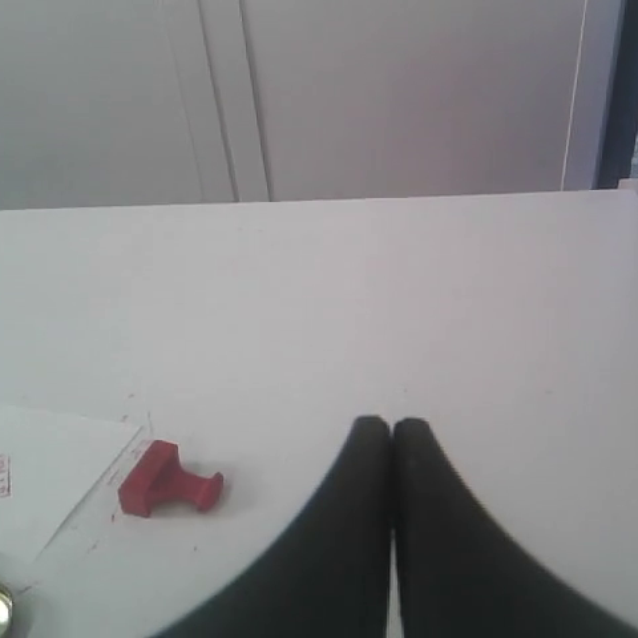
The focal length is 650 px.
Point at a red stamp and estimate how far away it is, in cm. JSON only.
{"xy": [168, 483], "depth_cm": 38.4}
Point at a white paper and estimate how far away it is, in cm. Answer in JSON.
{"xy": [28, 465], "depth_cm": 40.9}
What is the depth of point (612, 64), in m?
0.875
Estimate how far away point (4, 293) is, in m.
0.580
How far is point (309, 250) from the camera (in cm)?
61.9
